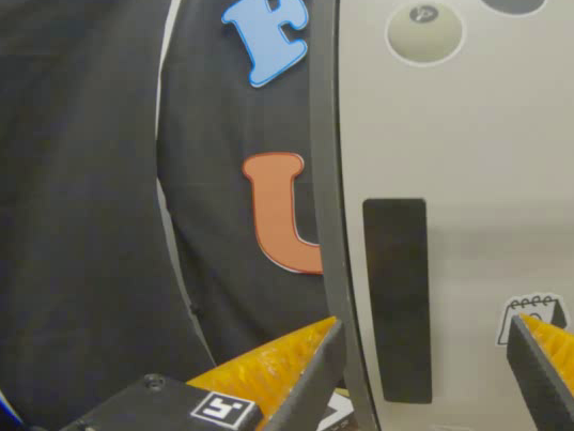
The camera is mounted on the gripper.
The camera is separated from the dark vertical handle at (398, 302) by 19.1 cm.
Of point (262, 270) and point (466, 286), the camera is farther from point (262, 270).
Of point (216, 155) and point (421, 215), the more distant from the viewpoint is point (216, 155).
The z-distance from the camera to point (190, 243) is 96.5 cm.
